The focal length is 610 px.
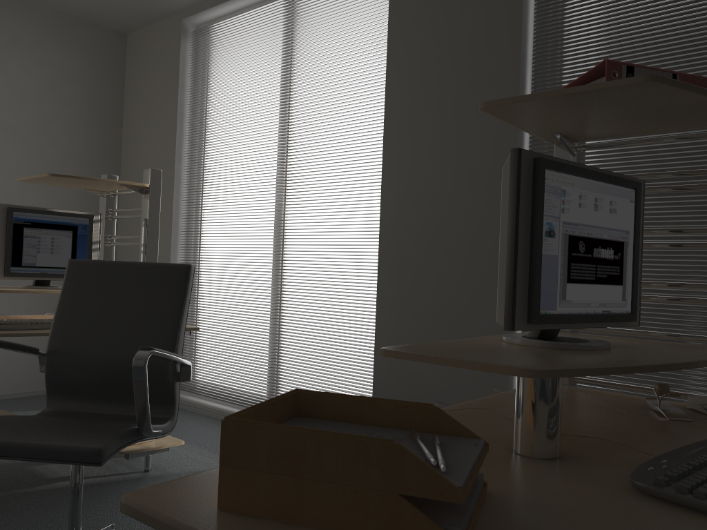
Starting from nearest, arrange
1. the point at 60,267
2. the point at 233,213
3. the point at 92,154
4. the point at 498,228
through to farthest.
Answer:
the point at 498,228, the point at 60,267, the point at 233,213, the point at 92,154

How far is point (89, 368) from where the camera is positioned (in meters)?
2.17

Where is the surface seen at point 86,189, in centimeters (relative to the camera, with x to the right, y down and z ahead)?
(-154, -44, 354)

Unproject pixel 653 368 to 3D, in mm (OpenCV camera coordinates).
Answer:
(567, 195, 1158)

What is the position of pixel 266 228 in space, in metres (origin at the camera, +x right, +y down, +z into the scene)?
(-0.61, -0.25, 4.26)

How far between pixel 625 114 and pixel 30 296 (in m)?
4.48

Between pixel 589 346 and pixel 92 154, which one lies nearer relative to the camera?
pixel 589 346

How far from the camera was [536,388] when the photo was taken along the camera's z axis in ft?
3.45

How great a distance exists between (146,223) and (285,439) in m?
2.83

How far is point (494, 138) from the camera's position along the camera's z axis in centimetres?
296

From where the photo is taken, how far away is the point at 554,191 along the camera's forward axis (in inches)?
51.5

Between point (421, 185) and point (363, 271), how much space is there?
2.35ft

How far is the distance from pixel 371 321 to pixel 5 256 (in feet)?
6.27

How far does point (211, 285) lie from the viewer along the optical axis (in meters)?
4.45

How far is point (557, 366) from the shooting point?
1.07m

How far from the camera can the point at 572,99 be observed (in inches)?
55.5

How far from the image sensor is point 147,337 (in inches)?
85.7

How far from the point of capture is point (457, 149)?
3.09m

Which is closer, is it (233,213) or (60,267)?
(60,267)

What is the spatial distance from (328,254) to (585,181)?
95.6 inches

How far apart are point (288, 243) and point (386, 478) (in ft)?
11.4

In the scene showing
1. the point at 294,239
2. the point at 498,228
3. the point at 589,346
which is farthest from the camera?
the point at 294,239

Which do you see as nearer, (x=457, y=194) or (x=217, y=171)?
(x=457, y=194)
